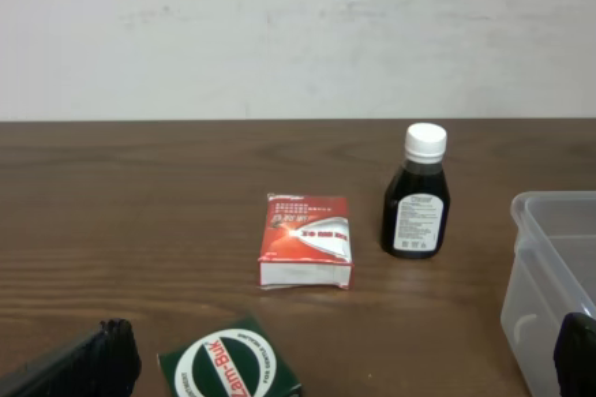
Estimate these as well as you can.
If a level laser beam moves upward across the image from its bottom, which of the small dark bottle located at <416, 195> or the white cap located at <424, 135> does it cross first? The small dark bottle
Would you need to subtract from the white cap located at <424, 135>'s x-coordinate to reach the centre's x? Yes
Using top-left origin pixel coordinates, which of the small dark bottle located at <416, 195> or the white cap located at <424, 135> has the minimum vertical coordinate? The white cap
